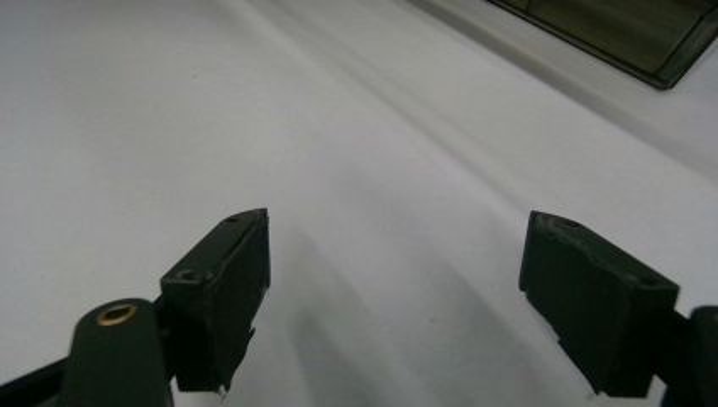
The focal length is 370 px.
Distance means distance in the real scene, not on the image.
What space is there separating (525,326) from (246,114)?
5.36 inches

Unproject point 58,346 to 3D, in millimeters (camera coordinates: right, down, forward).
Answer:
(-89, 43, 109)

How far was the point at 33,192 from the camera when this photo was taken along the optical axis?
0.458 feet

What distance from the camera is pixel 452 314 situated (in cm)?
11.4

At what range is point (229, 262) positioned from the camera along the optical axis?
6.4cm

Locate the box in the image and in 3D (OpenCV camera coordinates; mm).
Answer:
(652, 38), at (132, -74, 164)

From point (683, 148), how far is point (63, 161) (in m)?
0.255

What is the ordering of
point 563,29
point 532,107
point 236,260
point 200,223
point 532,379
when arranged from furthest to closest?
point 563,29
point 532,107
point 200,223
point 532,379
point 236,260

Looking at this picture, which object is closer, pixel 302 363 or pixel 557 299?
pixel 557 299

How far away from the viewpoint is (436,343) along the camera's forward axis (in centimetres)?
10.9

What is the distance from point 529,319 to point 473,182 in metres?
0.053

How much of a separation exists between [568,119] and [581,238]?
0.110 m

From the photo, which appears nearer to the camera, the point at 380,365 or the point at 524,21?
the point at 380,365

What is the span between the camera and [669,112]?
16.4 centimetres

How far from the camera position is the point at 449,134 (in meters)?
0.156

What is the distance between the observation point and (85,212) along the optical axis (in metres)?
0.135

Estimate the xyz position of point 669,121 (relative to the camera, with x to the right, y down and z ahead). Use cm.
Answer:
(13.7, -3.6, 16.1)

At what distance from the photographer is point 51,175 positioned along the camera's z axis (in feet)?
0.472
